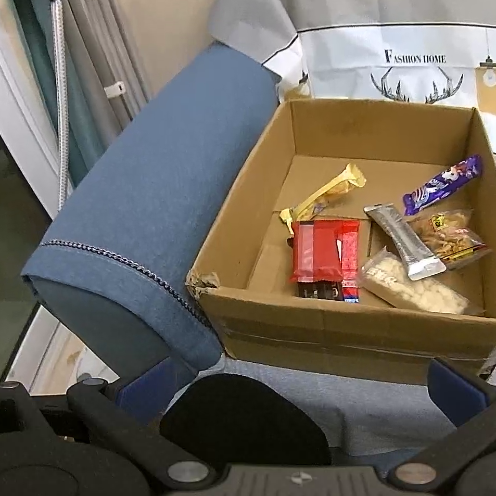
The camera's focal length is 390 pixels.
To fit around the small red-ended packet at x=316, y=262, the fingers should spread 5 cm.
The small red-ended packet at x=316, y=262 has a depth from the camera of 40 cm.
